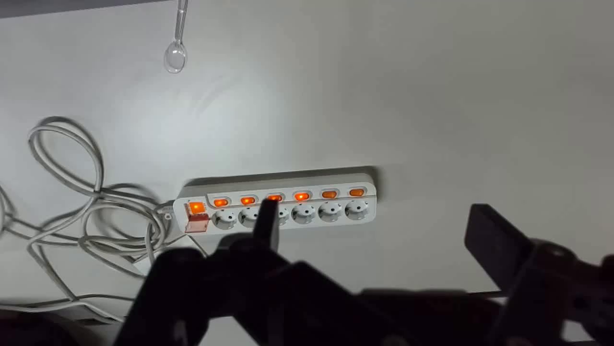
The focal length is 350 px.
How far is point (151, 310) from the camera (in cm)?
8.5
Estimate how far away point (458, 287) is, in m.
0.698
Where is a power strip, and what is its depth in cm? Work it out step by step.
Pixel: (288, 184)
Edges: (172, 210), (378, 192)
Size in the image = sqrt((378 - 172)^2 + (210 - 192)^2) = 207 px
Real size: about 32.0 cm
Depth = focal length * real size / size in the image = 350 * 32.0 / 207 = 54.1 cm
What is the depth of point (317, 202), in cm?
54.5
